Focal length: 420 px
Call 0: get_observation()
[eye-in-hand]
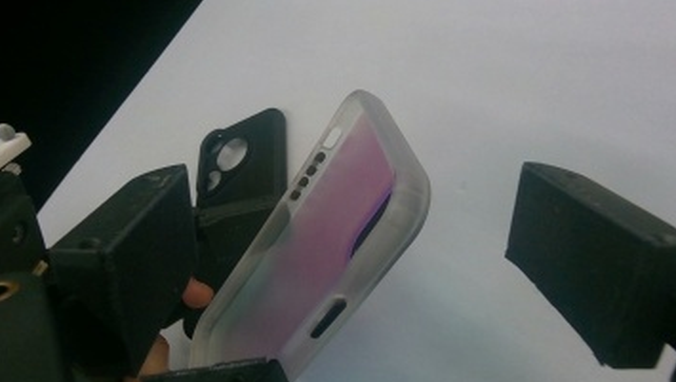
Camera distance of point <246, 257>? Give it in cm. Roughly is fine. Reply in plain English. From where the picture was taken, point <246, 257> is about 18 centimeters away.
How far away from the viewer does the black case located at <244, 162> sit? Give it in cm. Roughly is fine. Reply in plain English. From where the picture was taken, the black case located at <244, 162> is about 30 centimeters away.
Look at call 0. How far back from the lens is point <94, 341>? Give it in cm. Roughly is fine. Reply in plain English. The distance between the lens and point <94, 341> is 7 centimeters.
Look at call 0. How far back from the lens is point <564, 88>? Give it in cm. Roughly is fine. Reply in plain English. Point <564, 88> appears at a camera distance of 22 centimeters.
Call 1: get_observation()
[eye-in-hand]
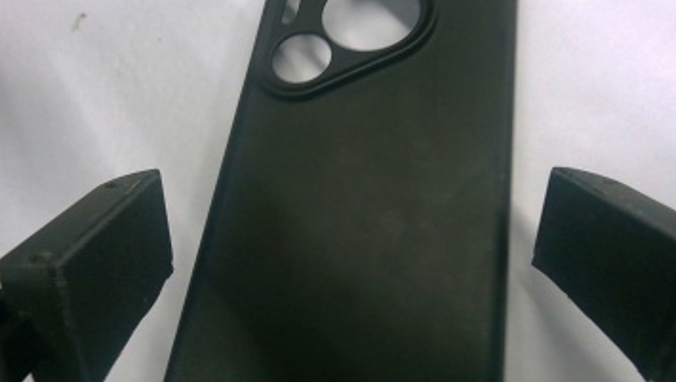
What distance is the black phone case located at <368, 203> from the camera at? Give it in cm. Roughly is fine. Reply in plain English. The camera sees the black phone case located at <368, 203> at a depth of 10 centimeters.
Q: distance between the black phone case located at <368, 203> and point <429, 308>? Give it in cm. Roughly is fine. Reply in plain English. The vector from the black phone case located at <368, 203> to point <429, 308> has a length of 3 centimeters.
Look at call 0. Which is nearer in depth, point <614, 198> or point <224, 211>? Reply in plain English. Of point <614, 198> and point <224, 211>, the camera is closer to point <614, 198>.
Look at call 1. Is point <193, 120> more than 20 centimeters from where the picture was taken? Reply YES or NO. NO
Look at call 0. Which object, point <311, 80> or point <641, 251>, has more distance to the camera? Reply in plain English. Checking point <311, 80> against point <641, 251>, the farther from the camera turns out to be point <311, 80>.
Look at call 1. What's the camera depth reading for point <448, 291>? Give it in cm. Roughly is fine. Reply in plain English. The camera is separated from point <448, 291> by 9 centimeters.
